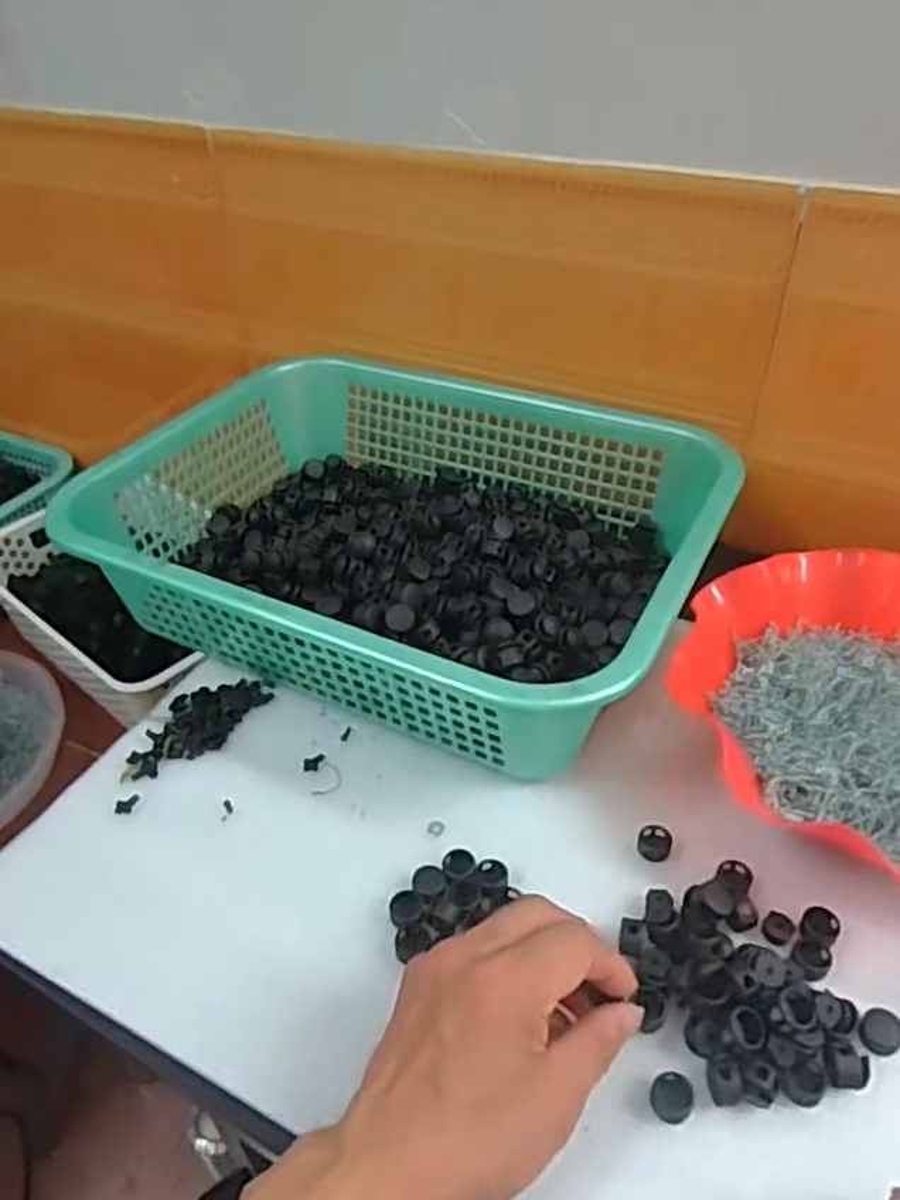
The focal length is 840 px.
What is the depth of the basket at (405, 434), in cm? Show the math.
Edge pixels: (105, 460), (647, 676)
Actual span ≈ 39.4 cm
Apparent span = √((647 - 105)² + (676 - 460)²) = 583 px
Distance = focal length × actual span / apparent span = 840 × 39.4 / 583 = 56.8 cm
